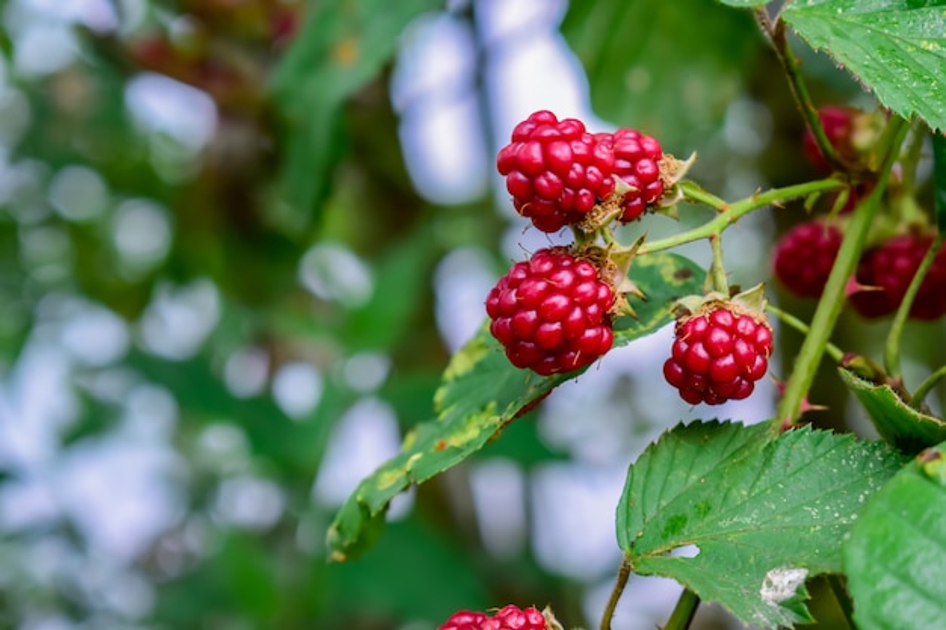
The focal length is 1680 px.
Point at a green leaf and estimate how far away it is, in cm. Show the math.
Pixel: (491, 402)
Edge pixels: (328, 535), (688, 260)
Size in pixels = sqrt((688 - 328)^2 + (535 - 260)^2) = 453 px
Actual size ≈ 6.5 cm
Depth = focal length * actual size / size in pixels = 1680 * 6.5 / 453 = 24.1 cm
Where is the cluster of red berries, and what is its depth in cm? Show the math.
Pixel: (562, 277)
Edge pixels: (541, 373), (584, 126)
Size in pixels = sqrt((584 - 541)^2 + (373 - 126)^2) = 251 px
Actual size ≈ 3.3 cm
Depth = focal length * actual size / size in pixels = 1680 * 3.3 / 251 = 22.1 cm
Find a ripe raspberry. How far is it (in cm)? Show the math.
Pixel: (552, 313)
Edge pixels: (487, 299), (609, 324)
Size in pixels = sqrt((609 - 487)^2 + (324 - 299)^2) = 125 px
Actual size ≈ 1.6 cm
Depth = focal length * actual size / size in pixels = 1680 * 1.6 / 125 = 21.5 cm
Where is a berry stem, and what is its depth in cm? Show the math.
Pixel: (836, 286)
Edge pixels: (782, 428), (902, 120)
Size in pixels = sqrt((902 - 782)^2 + (428 - 120)^2) = 331 px
Actual size ≈ 4.4 cm
Depth = focal length * actual size / size in pixels = 1680 * 4.4 / 331 = 22.3 cm
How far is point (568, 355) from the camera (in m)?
0.22
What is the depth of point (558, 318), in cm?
21.1
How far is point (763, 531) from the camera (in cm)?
20.7
